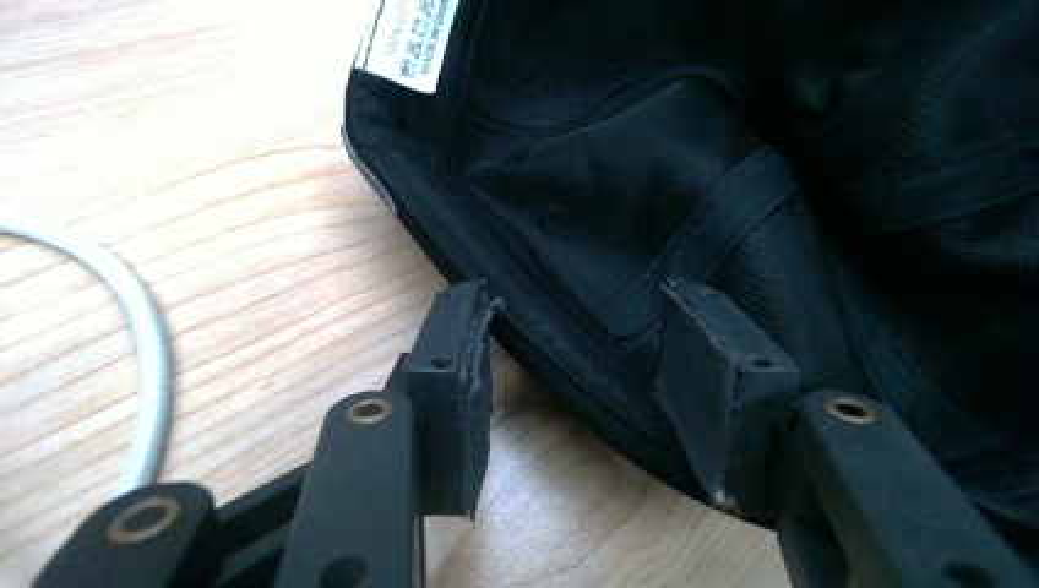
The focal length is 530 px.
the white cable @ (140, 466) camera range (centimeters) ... 10.6
